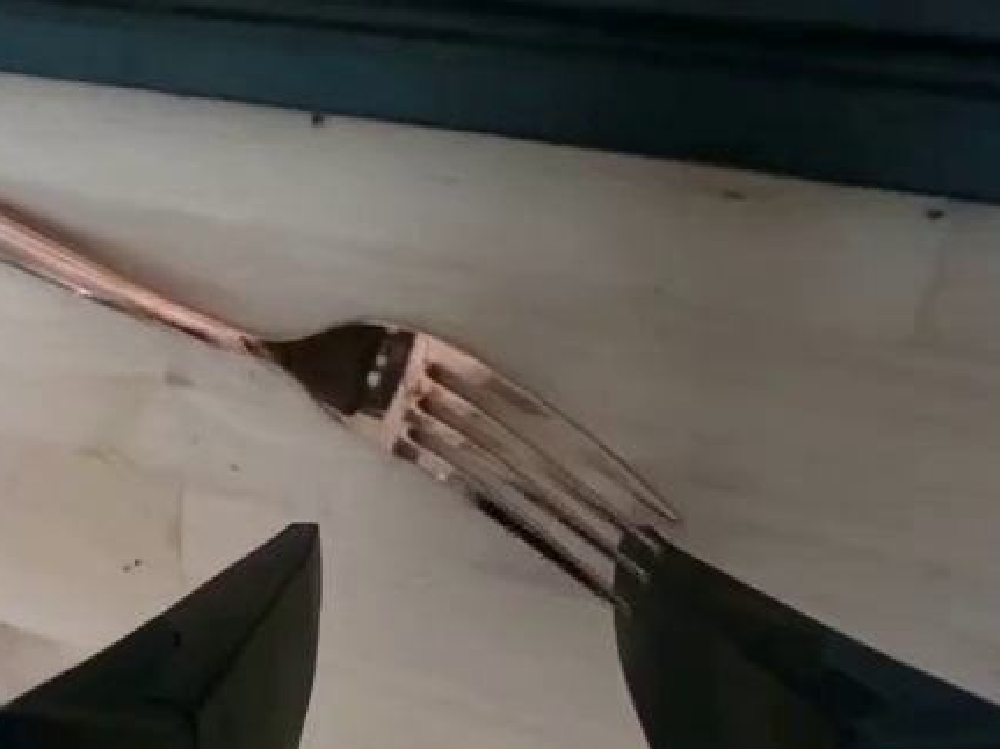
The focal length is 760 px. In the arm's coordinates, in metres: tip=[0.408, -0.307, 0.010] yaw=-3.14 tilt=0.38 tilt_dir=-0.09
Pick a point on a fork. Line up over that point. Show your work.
Fork: at (441, 418)
Spot straight below the gripper: (488, 518)
Offset right in the image ~ -0.008 m
Offset up in the image ~ 0.016 m
Image right, in the arm's axes = (cos(yaw), sin(yaw)) = (cos(-3.14), sin(-3.14)) = (-1.000, -0.002)
Image up, in the arm's axes = (-sin(yaw), cos(yaw)) = (0.002, -1.000)
Move = offset right * image right + offset up * image up = -0.008 * (-1.000, -0.002) + 0.016 * (0.002, -1.000) = (0.008, -0.016) m
New position = tip + move = (0.408, -0.307) + (0.008, -0.016) = (0.416, -0.323) m
Distance to move = sqrt(0.008**2 + (-0.016)**2) = 0.018 m
Lined up to begin with (within 0.02 m)? 0.018 < 0.02, so yes
